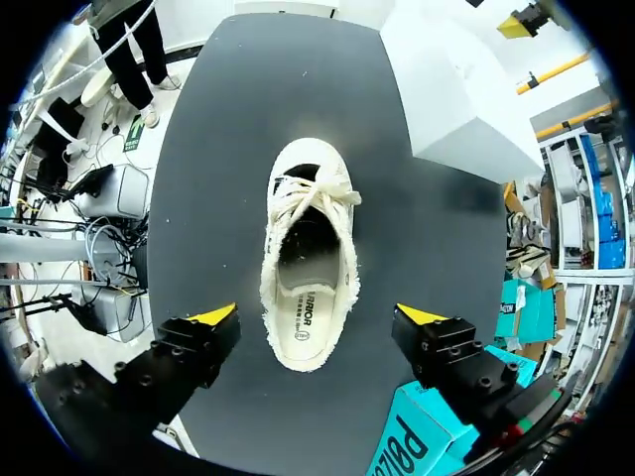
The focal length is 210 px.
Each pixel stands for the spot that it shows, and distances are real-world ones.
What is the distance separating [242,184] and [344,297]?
17.7cm

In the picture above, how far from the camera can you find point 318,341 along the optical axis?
21.5 cm

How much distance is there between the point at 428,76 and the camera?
21.4 centimetres

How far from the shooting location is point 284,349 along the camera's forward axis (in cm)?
20.3

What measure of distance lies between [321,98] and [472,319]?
1.591 ft

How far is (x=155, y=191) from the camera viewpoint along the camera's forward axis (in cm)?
21.6

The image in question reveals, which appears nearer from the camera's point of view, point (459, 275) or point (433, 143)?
point (433, 143)

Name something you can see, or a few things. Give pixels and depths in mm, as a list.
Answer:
- shoe (309, 288): 181 mm

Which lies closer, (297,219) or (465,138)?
(297,219)

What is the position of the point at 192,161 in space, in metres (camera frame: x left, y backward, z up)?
(0.167, -0.229, 0.100)

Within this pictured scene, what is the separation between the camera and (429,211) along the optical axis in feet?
0.964

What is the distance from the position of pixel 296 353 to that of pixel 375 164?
0.874 ft

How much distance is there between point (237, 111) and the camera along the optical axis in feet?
0.795

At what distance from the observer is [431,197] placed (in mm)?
296

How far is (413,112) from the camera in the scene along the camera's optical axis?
27.4 centimetres

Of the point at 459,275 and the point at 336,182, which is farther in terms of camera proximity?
the point at 459,275

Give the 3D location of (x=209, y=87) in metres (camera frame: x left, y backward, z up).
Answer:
(0.172, -0.234, 0.235)

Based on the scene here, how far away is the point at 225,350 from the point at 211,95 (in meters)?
0.332
